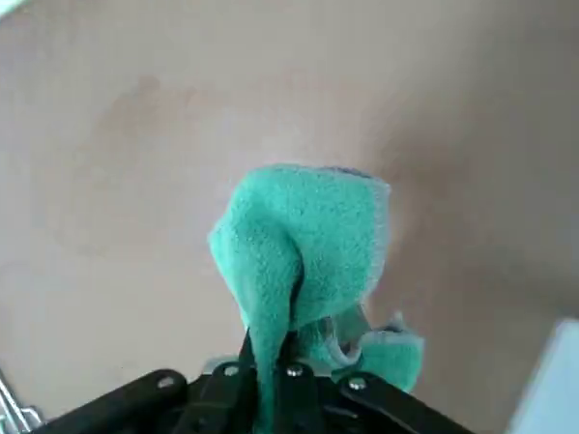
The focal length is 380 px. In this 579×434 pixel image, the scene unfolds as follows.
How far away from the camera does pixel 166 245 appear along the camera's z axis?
385mm

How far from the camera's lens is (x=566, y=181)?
28.9cm

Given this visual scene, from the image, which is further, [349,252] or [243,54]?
[243,54]

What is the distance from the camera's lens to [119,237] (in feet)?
1.300

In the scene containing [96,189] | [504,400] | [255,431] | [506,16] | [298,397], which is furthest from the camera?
[96,189]

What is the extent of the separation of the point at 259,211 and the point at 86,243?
351 mm

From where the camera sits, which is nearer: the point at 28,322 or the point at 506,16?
the point at 506,16

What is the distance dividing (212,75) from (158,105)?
0.062 m

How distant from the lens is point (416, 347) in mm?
162

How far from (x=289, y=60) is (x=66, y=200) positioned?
0.279 m

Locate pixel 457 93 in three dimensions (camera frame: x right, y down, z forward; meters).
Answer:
(0.134, -0.099, 0.296)

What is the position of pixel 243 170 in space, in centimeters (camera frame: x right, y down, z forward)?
(-4.3, -4.3, 35.1)

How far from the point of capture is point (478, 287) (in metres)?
0.319

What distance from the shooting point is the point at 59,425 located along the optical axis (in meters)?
0.086

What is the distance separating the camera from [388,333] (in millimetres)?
156

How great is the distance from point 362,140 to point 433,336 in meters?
0.187

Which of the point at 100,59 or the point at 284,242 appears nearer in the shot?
the point at 284,242

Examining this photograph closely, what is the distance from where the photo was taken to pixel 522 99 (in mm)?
286

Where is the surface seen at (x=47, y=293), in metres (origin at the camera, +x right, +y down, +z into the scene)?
(-0.279, 0.088, 0.433)

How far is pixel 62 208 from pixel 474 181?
41.1 centimetres

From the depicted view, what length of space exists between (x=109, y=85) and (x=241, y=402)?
360 millimetres

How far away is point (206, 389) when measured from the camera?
9.9 cm

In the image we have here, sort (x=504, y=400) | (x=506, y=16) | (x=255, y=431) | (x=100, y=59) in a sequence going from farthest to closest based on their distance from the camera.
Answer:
(x=100, y=59) > (x=504, y=400) > (x=506, y=16) > (x=255, y=431)
